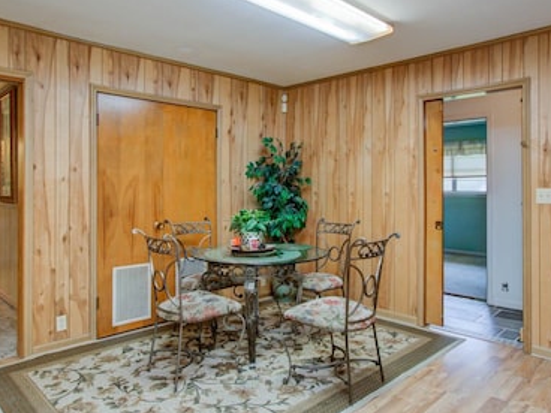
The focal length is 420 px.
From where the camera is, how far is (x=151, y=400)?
8.58 feet

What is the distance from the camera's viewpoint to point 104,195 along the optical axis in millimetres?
3675

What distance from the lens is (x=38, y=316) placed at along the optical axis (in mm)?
3321

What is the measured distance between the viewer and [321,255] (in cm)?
315

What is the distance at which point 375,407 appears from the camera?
254 centimetres

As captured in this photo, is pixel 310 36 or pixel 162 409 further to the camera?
pixel 310 36

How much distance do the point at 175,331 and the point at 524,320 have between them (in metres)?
2.87

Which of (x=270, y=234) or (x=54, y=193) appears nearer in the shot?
(x=54, y=193)

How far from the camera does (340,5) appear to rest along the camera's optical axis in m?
2.67

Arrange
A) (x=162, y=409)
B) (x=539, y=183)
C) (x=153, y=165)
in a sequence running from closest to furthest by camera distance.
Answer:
(x=162, y=409)
(x=539, y=183)
(x=153, y=165)

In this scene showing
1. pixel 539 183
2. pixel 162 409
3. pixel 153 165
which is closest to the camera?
pixel 162 409

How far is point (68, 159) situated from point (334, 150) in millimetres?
2626

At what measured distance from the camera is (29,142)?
323 centimetres

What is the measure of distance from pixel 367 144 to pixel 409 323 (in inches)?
70.8

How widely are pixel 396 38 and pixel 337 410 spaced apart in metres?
2.76

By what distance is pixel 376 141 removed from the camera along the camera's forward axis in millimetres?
4246

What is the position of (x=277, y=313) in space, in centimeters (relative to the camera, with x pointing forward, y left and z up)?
(434, -3, -107)

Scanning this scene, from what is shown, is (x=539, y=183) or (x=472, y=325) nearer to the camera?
(x=539, y=183)

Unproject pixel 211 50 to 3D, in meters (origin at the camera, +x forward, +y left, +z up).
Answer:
(3.69, 0.56, 1.39)

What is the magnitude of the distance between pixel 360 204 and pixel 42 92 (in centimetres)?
305

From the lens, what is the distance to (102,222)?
3672 mm

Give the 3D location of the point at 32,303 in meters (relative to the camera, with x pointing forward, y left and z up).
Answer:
(3.29, 1.84, -0.72)

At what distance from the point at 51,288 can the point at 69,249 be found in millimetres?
320
